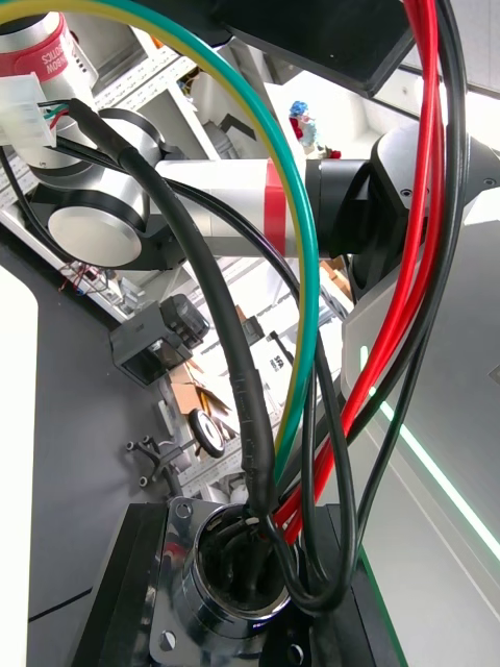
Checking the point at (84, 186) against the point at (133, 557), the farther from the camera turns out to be the point at (84, 186).
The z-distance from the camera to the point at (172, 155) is 395 millimetres.
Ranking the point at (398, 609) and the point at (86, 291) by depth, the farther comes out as the point at (86, 291).
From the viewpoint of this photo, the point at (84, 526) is 1640 millimetres away.
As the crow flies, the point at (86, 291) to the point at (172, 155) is 2628 millimetres.
